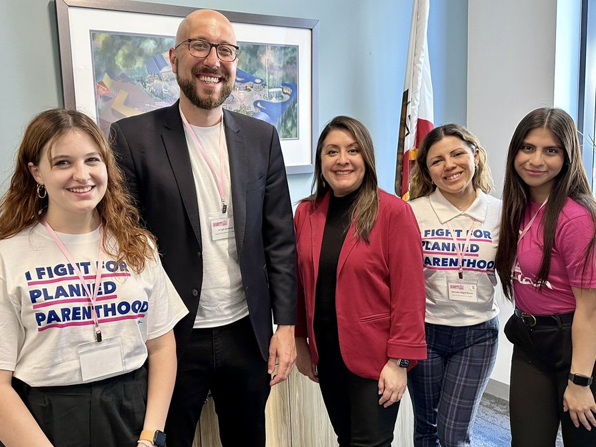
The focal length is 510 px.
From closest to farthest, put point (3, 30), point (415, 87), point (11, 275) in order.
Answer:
point (11, 275) → point (3, 30) → point (415, 87)

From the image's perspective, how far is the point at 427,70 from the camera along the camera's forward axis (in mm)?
3034

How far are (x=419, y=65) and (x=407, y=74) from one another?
0.08 metres

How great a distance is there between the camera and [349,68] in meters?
2.98

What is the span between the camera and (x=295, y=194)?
9.50ft

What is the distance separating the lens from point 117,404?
1172 mm

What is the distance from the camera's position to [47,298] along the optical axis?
1095mm

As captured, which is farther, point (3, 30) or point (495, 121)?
point (495, 121)

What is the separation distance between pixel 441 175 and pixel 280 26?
1300mm

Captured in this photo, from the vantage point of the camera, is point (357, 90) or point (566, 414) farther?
point (357, 90)

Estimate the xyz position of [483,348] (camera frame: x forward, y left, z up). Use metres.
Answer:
(1.86, -0.65, -0.44)

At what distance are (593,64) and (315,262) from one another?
101 inches

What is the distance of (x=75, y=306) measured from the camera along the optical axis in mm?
1124

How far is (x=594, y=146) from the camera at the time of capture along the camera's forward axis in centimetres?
311

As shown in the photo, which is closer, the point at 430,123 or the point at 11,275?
the point at 11,275

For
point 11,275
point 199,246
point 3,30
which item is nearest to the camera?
point 11,275

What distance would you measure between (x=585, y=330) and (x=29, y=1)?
228cm

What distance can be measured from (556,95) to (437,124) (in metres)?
0.68

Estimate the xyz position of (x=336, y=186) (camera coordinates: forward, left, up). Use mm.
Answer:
(1667, -121, 118)

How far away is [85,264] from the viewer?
1165 millimetres

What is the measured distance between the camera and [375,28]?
3057 mm

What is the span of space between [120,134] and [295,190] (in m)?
1.48

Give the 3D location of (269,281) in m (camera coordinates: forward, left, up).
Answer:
(1.65, 0.09, -0.19)
